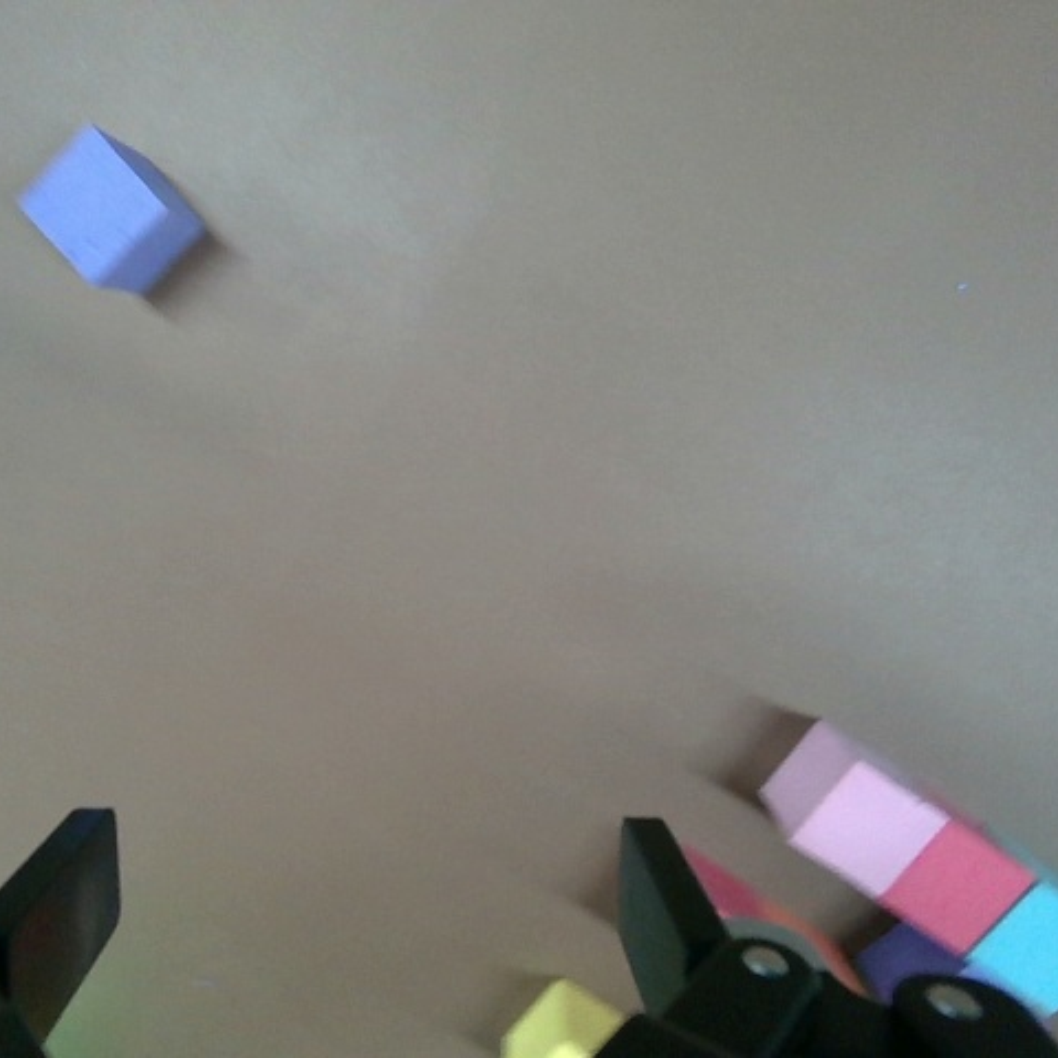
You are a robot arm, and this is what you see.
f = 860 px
Sliding the pink cube near 840,803 straight sideways in the image until it meets the purple block near 100,199, which direction would it travel: left or right? Left.
Suppose this photo were printed on window glass so it reads correctly from indoors. Seen from outdoors, is the pink block near 962,882 to the right or left of the purple block near 100,199? Left.
To push the pink cube near 840,803 off the nearer of the photo's left and right edges, which side of it do I poke, left or right? Left.
Which side of the pink block near 962,882 do I nudge, right or left, so it ends up farther from the middle of the image? Left.
